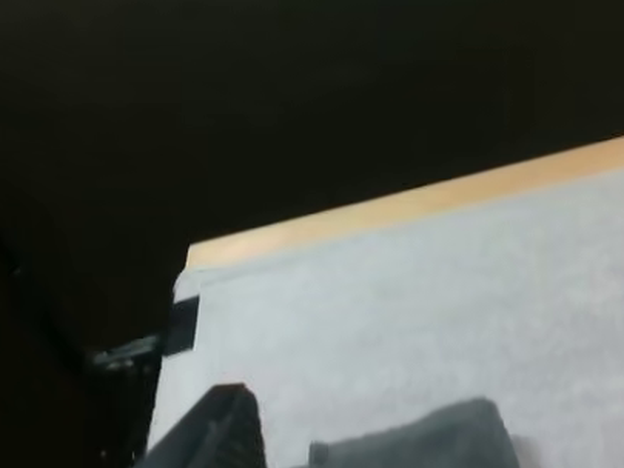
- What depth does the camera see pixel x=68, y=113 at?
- 105.2 centimetres
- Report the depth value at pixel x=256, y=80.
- 101.2 centimetres
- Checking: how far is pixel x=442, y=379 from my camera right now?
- 63.2 centimetres
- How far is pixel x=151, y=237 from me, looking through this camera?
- 113.4 centimetres
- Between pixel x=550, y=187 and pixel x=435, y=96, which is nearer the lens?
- Pixel x=550, y=187
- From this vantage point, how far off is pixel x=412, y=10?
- 95.3 centimetres
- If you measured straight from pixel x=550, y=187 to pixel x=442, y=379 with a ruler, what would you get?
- 25.8 centimetres
